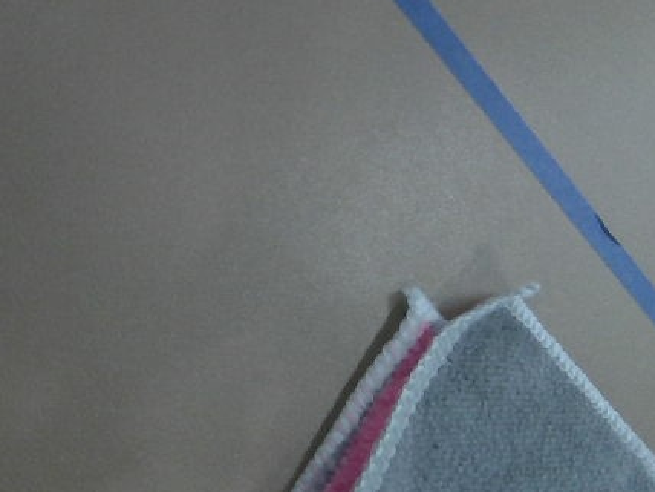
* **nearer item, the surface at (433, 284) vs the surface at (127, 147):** the surface at (127, 147)
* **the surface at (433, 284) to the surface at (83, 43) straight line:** 110 millimeters
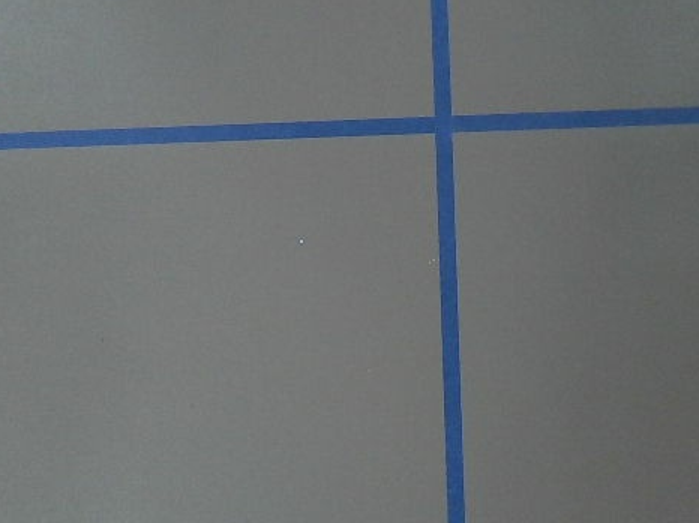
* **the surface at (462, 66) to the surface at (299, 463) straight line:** 254 millimeters
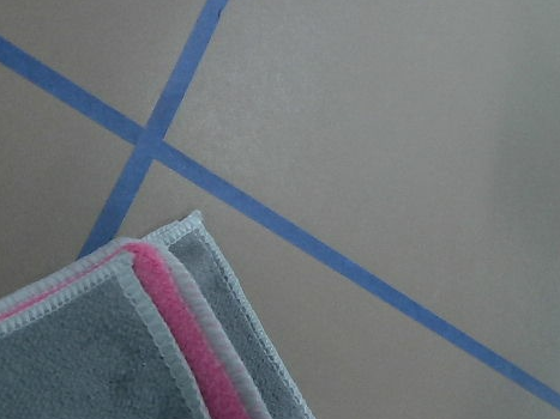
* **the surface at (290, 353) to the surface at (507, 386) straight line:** 170 millimeters
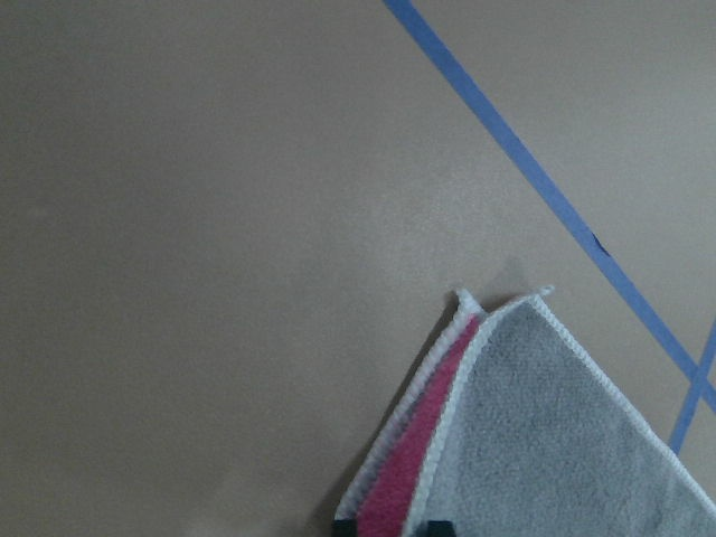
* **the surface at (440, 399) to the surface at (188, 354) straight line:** 87 millimeters
